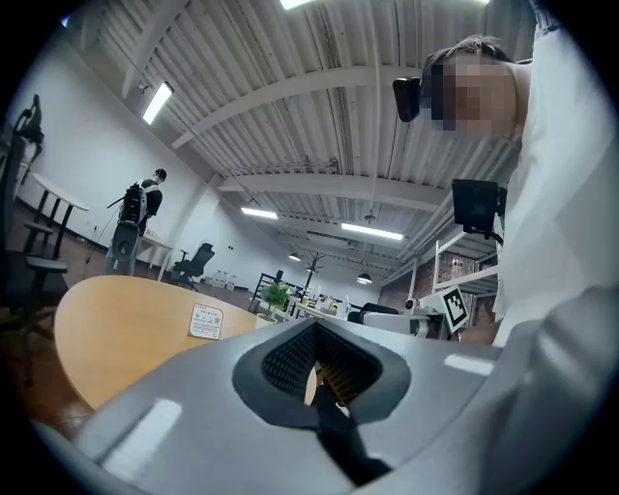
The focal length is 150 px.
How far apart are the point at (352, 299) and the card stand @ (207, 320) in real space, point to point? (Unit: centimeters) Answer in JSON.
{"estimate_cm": 503}

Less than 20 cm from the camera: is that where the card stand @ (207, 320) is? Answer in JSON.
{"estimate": false}

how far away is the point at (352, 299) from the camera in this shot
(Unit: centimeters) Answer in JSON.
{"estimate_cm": 486}

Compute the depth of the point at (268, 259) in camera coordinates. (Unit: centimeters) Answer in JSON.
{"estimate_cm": 549}

